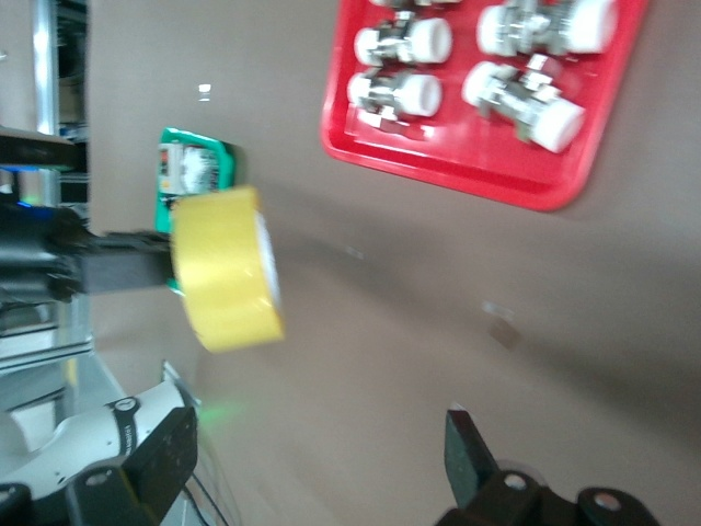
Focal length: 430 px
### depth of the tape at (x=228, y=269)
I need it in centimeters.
approx. 28.8 centimeters

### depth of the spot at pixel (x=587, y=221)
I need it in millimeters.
approx. 380 millimeters

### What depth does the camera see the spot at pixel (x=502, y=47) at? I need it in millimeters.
approx. 378 millimeters

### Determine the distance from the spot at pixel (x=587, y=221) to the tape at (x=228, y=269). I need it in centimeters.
approx. 31.3 centimeters

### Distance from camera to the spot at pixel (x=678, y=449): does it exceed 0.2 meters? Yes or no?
yes

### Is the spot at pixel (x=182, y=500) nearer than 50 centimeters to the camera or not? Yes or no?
no

